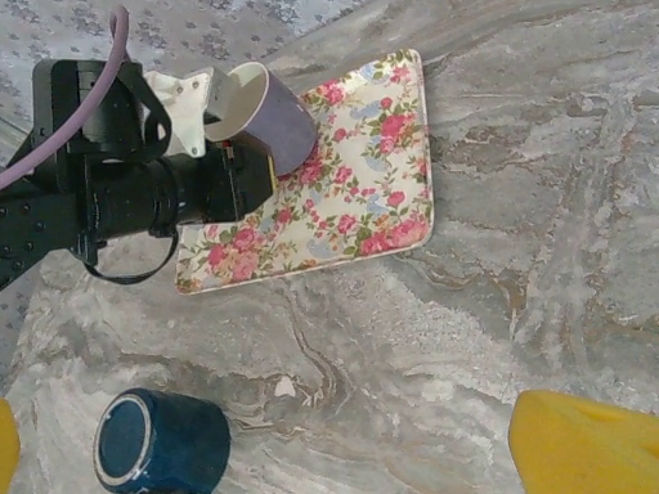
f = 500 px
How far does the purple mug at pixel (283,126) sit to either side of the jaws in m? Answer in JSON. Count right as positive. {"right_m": 0.024}
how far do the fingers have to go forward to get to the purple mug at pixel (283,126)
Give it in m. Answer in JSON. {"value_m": 0.408}
